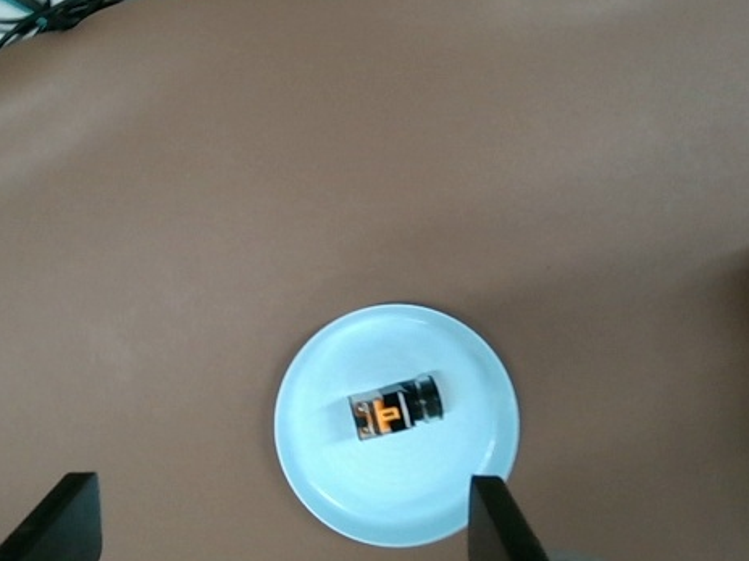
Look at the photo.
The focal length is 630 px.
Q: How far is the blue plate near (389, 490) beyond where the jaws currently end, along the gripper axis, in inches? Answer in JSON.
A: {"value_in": 12.3}
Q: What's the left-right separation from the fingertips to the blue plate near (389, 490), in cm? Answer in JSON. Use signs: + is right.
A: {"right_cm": 6.1}
